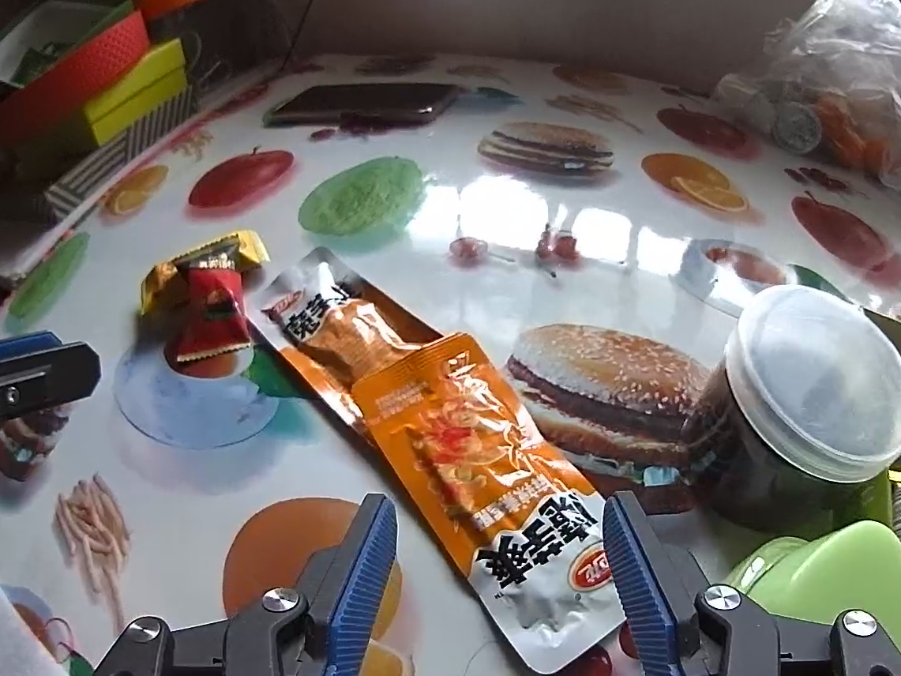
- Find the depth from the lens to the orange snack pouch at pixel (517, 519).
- The camera is 14.9 centimetres from the orange snack pouch at pixel (517, 519).
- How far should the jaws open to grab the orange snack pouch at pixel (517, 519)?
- Around 5.1 centimetres, I'd say.
